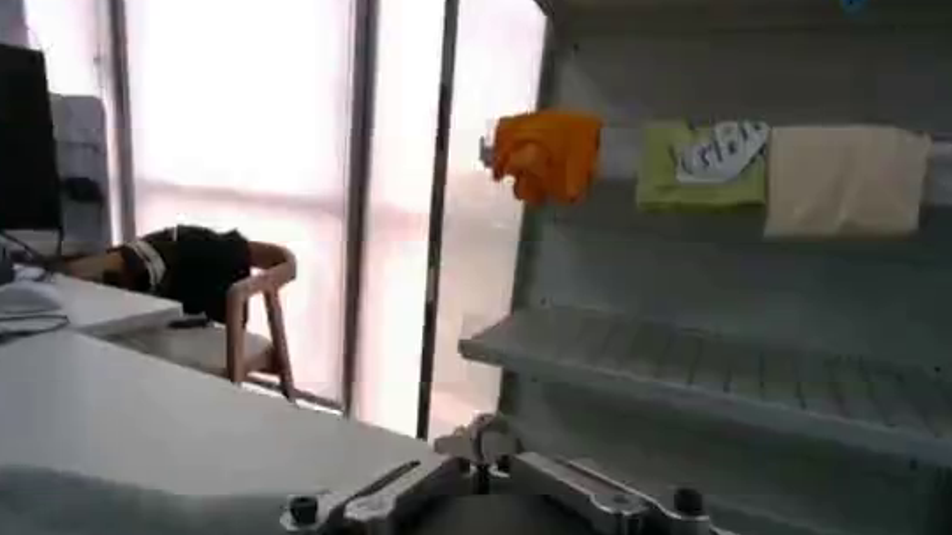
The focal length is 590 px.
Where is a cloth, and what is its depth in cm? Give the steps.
Location: (845, 171)
Edge pixels: (848, 127), (848, 234)
Apparent size = 234 - 127 = 107 px
Actual size ≈ 15.1 cm
Distance from the camera = focal length * actual size / apparent size = 590 * 15.1 / 107 = 83.3 cm
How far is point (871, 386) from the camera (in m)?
1.016
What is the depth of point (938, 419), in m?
0.899
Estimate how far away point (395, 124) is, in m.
1.812
